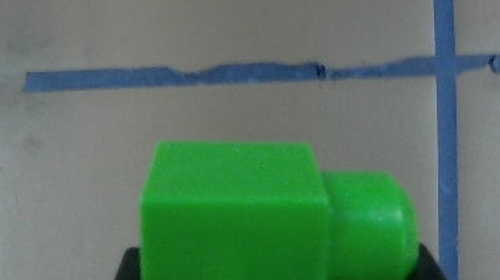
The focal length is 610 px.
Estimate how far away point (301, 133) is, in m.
0.309
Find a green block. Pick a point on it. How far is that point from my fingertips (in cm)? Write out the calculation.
Where the fingertips would meet: pixel (272, 276), depth ≈ 16.0 cm
Green block: pixel (255, 243), depth ≈ 12.7 cm
Forward = object depth - fingertip depth = 12.7 - 16.0 = -3.3 cm
Right of the fingertips ≈ -0.6 cm
Down from the fingertips ≈ -1.9 cm
Total distance = sqrt(forward^2 + right^2 + down^2) = sqrt((-3.3)^2 + (-0.6)^2 + (-1.9)^2) = 3.9 cm
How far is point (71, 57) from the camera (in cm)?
30.7
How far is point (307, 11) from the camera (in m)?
0.304
